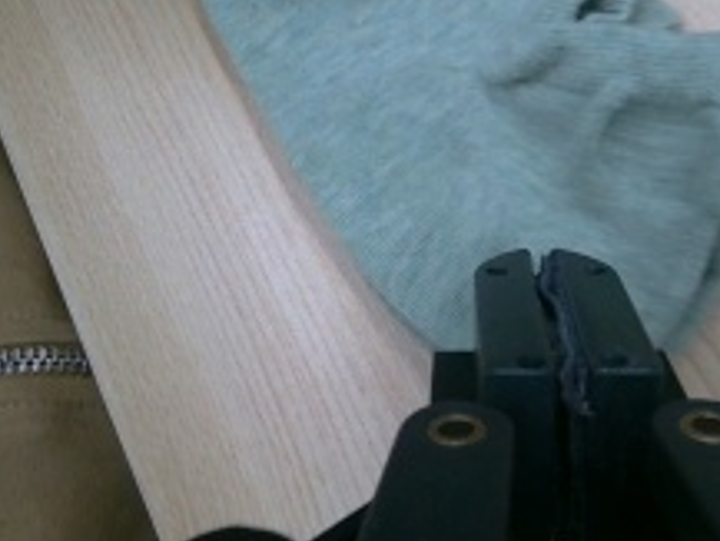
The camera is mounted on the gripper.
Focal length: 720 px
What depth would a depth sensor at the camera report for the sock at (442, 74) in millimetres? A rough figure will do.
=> Approx. 152 mm
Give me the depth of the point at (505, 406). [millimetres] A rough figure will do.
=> Approx. 66 mm
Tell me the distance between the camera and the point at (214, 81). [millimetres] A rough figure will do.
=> Approx. 181 mm
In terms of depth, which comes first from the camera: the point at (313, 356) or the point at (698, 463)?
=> The point at (698, 463)
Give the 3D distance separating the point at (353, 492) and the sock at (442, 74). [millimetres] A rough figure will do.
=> Approx. 88 mm
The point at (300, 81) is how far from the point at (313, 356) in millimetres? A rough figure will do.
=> Approx. 61 mm
